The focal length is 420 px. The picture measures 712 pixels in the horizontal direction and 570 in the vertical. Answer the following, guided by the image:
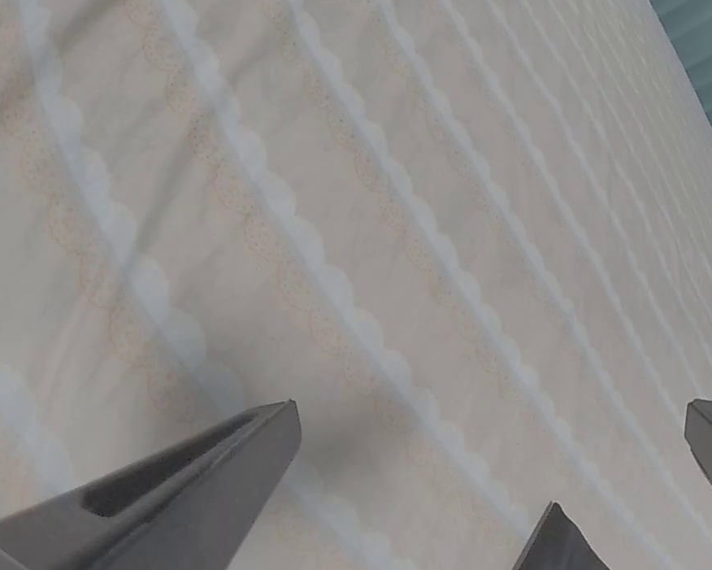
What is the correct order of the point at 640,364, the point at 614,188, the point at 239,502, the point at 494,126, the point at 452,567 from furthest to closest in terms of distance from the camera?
the point at 614,188, the point at 640,364, the point at 494,126, the point at 452,567, the point at 239,502

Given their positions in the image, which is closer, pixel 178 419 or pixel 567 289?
pixel 178 419

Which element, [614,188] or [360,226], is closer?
[360,226]

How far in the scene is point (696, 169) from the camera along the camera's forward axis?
2.102ft

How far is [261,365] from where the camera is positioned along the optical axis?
0.209m

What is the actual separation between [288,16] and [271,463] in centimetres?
25.2

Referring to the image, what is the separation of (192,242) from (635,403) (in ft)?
1.338

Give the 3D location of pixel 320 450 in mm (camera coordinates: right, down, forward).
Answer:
(-20, 83, 215)

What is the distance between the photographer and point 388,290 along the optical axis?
24.9 centimetres

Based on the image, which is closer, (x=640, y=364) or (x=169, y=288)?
(x=169, y=288)

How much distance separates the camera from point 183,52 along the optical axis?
20.7cm

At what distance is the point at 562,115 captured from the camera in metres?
0.379

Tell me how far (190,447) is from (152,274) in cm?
12.8

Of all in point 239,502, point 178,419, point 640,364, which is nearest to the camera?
point 239,502

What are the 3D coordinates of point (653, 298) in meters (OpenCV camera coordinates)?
(0.342, 0.029, 0.417)

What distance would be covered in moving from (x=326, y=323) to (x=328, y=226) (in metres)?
0.052

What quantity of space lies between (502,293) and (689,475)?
388 millimetres

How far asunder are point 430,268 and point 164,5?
220mm

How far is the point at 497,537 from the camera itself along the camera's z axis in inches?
9.99

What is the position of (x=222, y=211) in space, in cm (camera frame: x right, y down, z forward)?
(-6.7, -3.4, 21.1)

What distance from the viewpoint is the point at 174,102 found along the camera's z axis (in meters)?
0.204

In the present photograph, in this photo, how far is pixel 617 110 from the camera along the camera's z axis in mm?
466

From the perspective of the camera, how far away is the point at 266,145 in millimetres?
226
